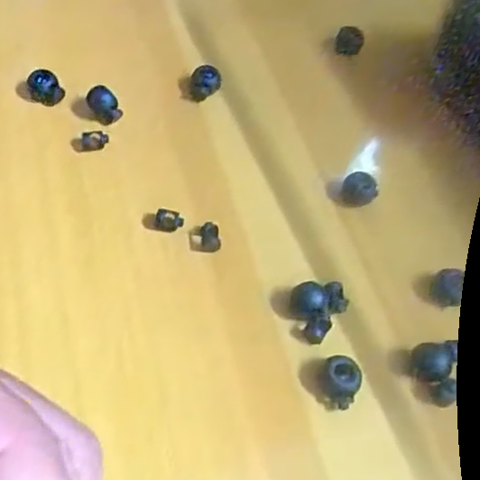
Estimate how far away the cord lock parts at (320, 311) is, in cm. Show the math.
Edges: (315, 281), (315, 344)
Real size ≈ 2.6 cm
Size in pixels = 344 - 281 = 63 px
Focal length ≈ 620 px
Depth = focal length · real size / size in pixels = 620 · 2.6 / 63 = 25.6 cm
